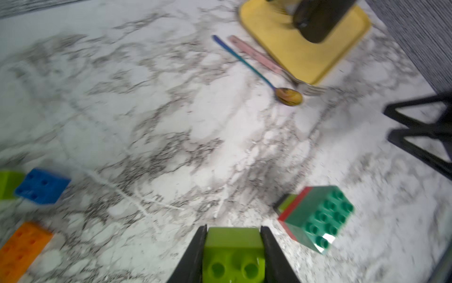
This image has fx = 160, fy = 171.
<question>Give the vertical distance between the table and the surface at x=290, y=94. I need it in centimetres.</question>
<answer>It's 1.5 centimeters up.</answer>
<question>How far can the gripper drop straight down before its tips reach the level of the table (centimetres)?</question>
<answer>The drop is 14.1 centimeters.</answer>
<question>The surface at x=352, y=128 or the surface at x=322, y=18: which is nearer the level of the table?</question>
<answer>It's the surface at x=352, y=128.</answer>
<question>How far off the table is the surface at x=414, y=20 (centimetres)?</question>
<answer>Its height is 2.8 centimeters.</answer>
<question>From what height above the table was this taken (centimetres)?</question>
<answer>It's 24.3 centimeters up.</answer>
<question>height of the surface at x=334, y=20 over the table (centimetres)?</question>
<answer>Its height is 5.1 centimeters.</answer>
